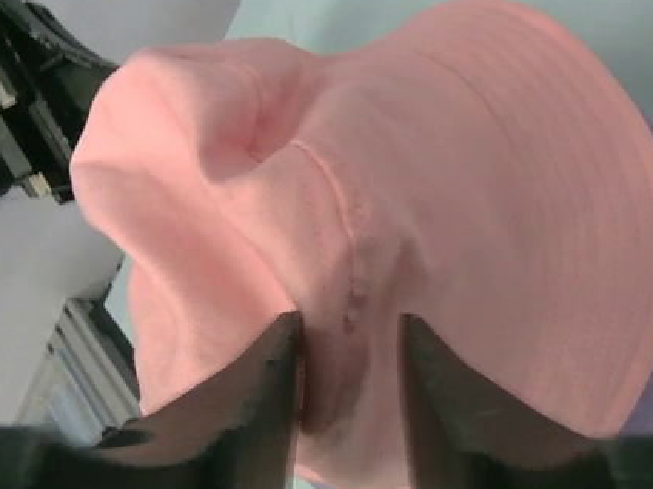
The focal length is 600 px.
Query: Please report the distance between the lens and pixel (x=367, y=429). In mm, please. Roughly is fine. Leave out the unit.
Result: 137
Query: Please report the distance between the lens and pixel (x=259, y=285). In mm, please. Roughly is fine. Leave out the unit.
Result: 143
Query: Please report the distance between the lens and pixel (x=253, y=226). In mm, please. Roughly is fine. Leave out the unit.
Result: 137
Query: Please report the distance between the lens and pixel (x=422, y=366). In mm, please. Roughly is fine. Leave out the unit.
Result: 106
Query: Please report the distance between the lens and pixel (x=28, y=329). In mm, please. Roughly is fine. Leave out the unit.
Result: 779
Query: Please report the distance between the lens and pixel (x=276, y=182). In mm, please. Roughly is fine. Leave out the unit.
Result: 138
Query: Between pixel (x=253, y=226) and pixel (x=422, y=366), what's the distance? In mm, please. Roughly is fine. Leave out the unit.
Result: 52
Query: Range to pixel (x=170, y=305)? In mm, please. Roughly is fine. Leave out the unit.
Result: 151
